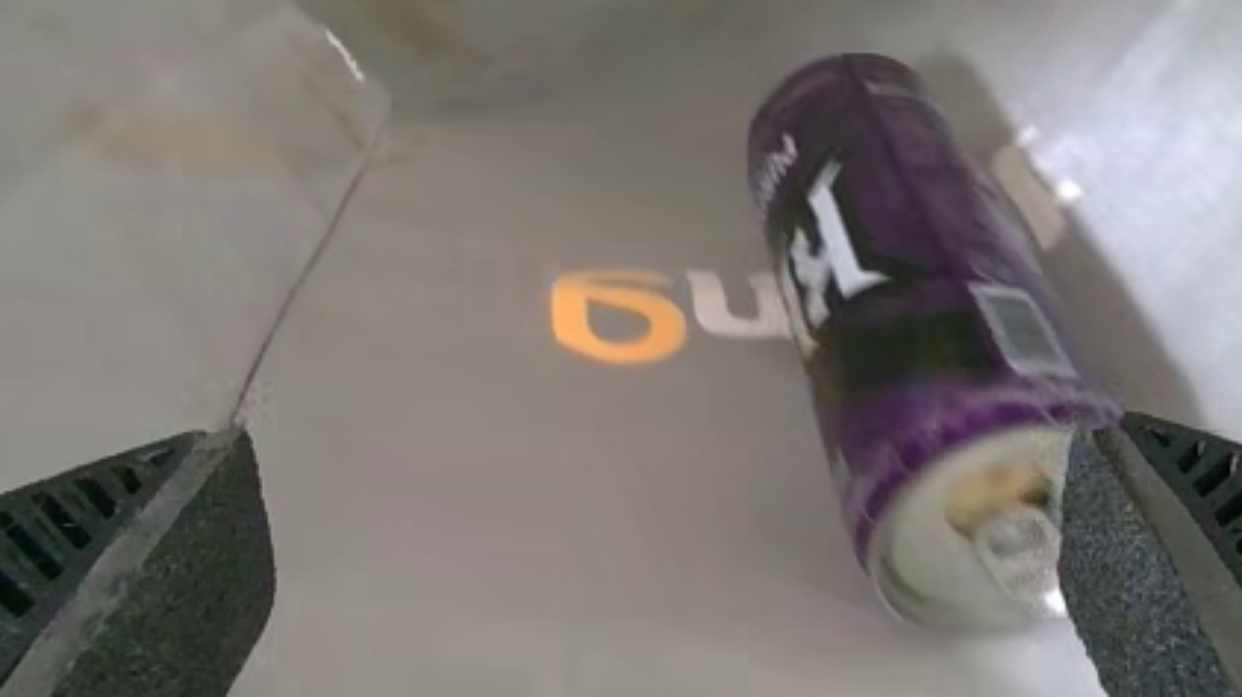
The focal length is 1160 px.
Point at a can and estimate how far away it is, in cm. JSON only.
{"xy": [955, 398], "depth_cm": 21.2}
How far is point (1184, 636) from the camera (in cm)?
8.5
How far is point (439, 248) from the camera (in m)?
0.386
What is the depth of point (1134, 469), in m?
0.102
